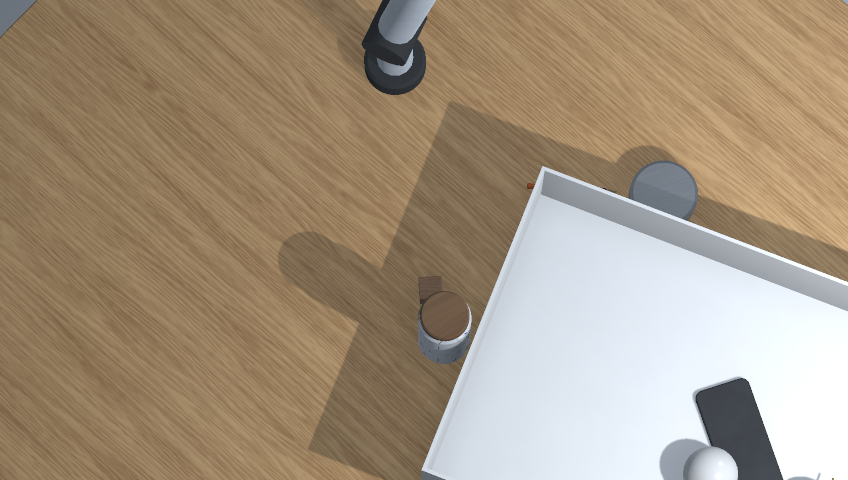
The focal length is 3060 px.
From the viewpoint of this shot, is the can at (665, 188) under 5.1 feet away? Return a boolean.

false

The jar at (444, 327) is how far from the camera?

11.9 feet

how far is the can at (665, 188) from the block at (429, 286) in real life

1.0 feet

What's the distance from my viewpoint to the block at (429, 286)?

12.3 feet

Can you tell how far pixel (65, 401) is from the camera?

12.3 feet

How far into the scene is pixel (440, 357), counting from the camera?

12.2 feet

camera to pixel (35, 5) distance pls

12.7 feet

